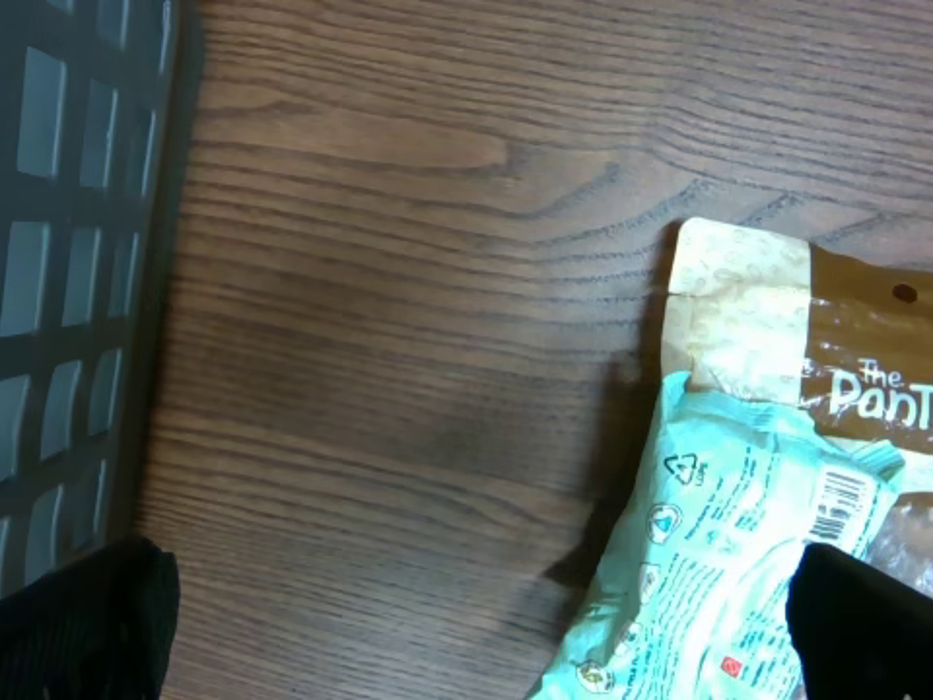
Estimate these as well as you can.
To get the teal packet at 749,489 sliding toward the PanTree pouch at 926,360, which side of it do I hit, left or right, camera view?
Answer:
left
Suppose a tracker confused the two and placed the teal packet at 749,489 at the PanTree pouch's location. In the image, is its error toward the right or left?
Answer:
right
